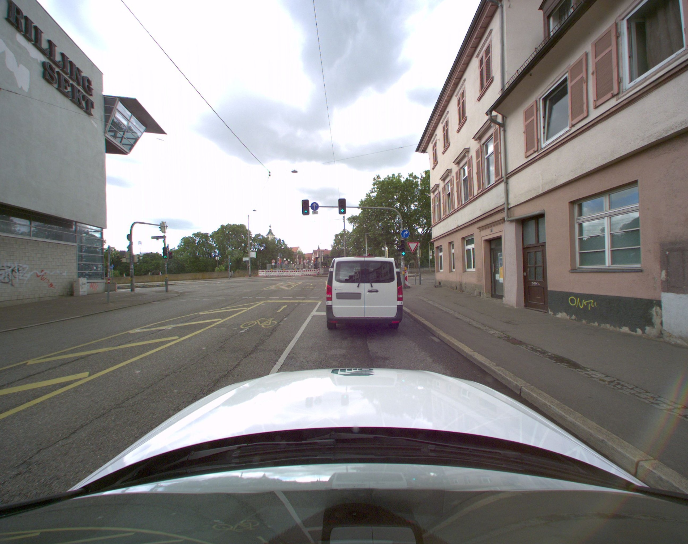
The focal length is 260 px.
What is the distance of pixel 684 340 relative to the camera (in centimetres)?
449

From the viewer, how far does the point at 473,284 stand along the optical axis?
12.5 metres

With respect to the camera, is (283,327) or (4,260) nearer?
(283,327)

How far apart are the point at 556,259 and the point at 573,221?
107 cm

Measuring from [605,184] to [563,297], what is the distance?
2.94 m

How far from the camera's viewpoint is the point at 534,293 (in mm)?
8554

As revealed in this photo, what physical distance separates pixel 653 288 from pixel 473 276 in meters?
7.61

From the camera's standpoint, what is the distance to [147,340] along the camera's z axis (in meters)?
5.84

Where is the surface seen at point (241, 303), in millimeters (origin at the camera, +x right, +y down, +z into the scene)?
(-4696, 1435, 11308)

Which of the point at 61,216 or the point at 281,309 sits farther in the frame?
the point at 61,216

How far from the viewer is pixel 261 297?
1360 cm

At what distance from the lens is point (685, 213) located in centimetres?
447

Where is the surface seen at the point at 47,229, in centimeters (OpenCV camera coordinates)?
(-1739, -231, 1487)

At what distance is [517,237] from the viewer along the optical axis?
8990mm

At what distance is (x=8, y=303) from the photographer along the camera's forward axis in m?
12.7

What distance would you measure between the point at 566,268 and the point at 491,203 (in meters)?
4.51

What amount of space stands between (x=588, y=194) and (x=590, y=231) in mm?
899

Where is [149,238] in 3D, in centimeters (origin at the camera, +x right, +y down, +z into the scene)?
(-1372, -219, 1775)

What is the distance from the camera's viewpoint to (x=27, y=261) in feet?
44.9

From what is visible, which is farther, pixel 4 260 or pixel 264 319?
pixel 4 260

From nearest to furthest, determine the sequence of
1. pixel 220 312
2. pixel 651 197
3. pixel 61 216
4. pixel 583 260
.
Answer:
1. pixel 651 197
2. pixel 583 260
3. pixel 220 312
4. pixel 61 216

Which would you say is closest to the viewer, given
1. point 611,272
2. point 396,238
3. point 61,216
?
point 611,272

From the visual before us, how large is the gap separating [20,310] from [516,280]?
20453 millimetres
